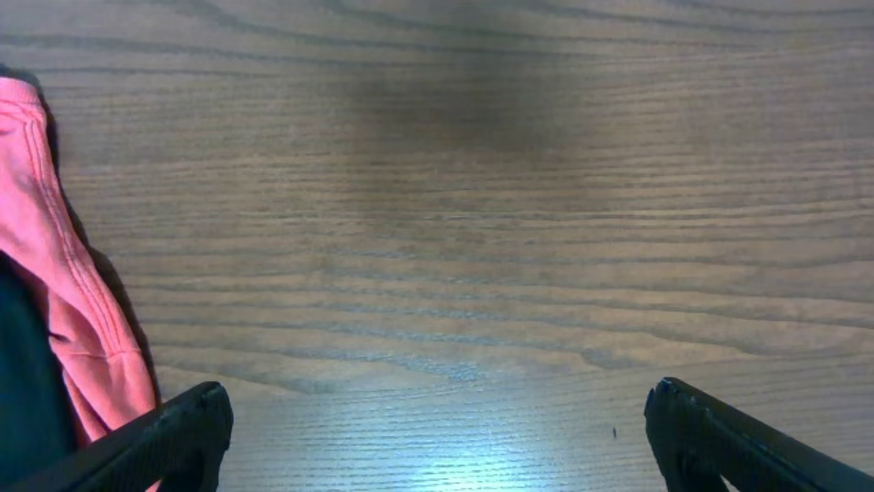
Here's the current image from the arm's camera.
(1) Determine how far the end effector tips are from the red fabric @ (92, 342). (in millimeters)
Solution: Roughly 242 millimetres
